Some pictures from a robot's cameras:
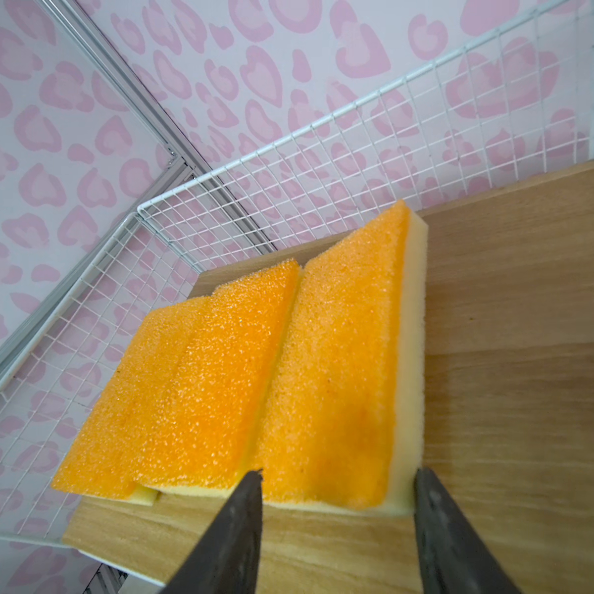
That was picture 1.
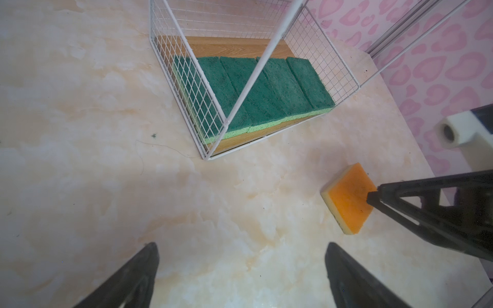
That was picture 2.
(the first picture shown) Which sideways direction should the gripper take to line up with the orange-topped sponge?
Left

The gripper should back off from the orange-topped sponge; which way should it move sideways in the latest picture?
Left

